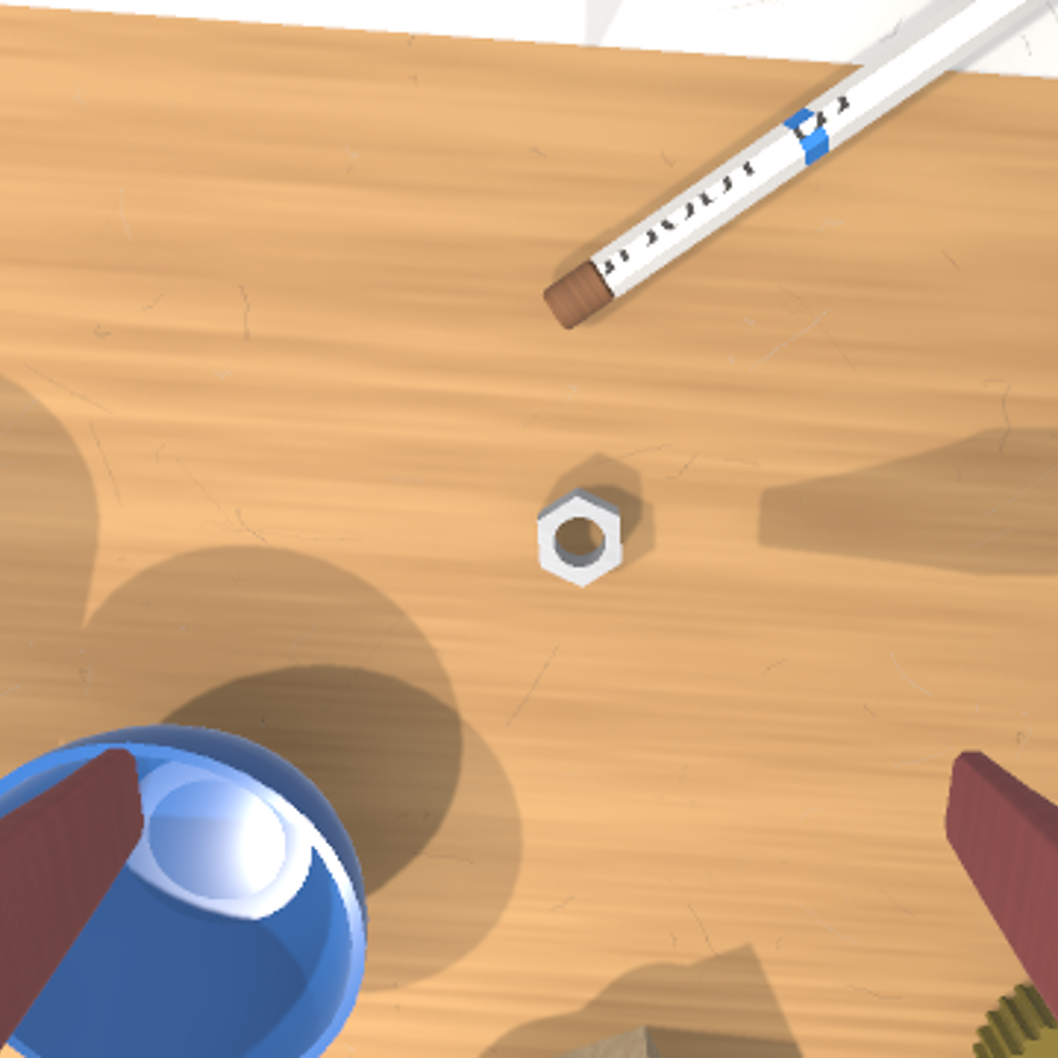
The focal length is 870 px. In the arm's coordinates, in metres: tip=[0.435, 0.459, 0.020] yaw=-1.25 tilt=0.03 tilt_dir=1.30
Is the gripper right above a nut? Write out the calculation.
Nut: pixel (580, 562)
Spot straight below the gripper: (566, 546)
Error right in the picture ≈ 0.003 m
Error up in the picture ≈ -0.002 m
Picture right, in the arm's axes = (cos(yaw), sin(yaw)) = (cos(-1.25), sin(-1.25)) = (0.315, -0.949)
Picture up, in the arm's axes = (-sin(yaw), cos(yaw)) = (0.949, 0.315)
Move = error right * picture right + error up * picture up = 0.003 * (0.315, -0.949) + (-0.002) * (0.949, 0.315) = (-0.001, -0.003) m
Target = tip + move = (0.435, 0.459) + (-0.001, -0.003) = (0.434, 0.456) m
Distance to move = sqrt((-0.001)^2 + (-0.003)^2) = 0.003 m
Lined up (within 0.02 m)? 0.003 < 0.02, so yes
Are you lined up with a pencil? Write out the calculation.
Pencil: pixel (783, 154)
Spot straight below the gripper: (566, 546)
Error right in the picture ≈ 0.045 m
Error up in the picture ≈ 0.089 m
Picture right, in the arm's axes = (cos(yaw), sin(yaw)) = (cos(-1.25), sin(-1.25)) = (0.315, -0.949)
Picture up, in the arm's axes = (-sin(yaw), cos(yaw)) = (0.949, 0.315)
Move = error right * picture right + error up * picture up = 0.045 * (0.315, -0.949) + 0.089 * (0.949, 0.315) = (0.099, -0.015) m
Target = tip + move = (0.435, 0.459) + (0.099, -0.015) = (0.534, 0.444) m
Distance to move = sqrt(0.099^2 + (-0.015)^2) = 0.100 m
Lined up (within 0.02 m)? 0.100 >= 0.02, so no
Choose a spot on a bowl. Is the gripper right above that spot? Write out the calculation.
Bowl: pixel (204, 909)
Spot straight below the gripper: (566, 546)
Error right in the picture ≈ -0.098 m
Error up in the picture ≈ -0.103 m
Picture right, in the arm's axes = (cos(yaw), sin(yaw)) = (cos(-1.25), sin(-1.25)) = (0.315, -0.949)
Picture up, in the arm's axes = (-sin(yaw), cos(yaw)) = (0.949, 0.315)
Move = error right * picture right + error up * picture up = -0.098 * (0.315, -0.949) + (-0.103) * (0.949, 0.315) = (-0.129, 0.061) m
Target = tip + move = (0.435, 0.459) + (-0.129, 0.061) = (0.306, 0.520) m
Distance to move = sqrt((-0.129)^2 + 0.061^2) = 0.143 m
Lined up (within 0.02 m)? 0.143 >= 0.02, so no
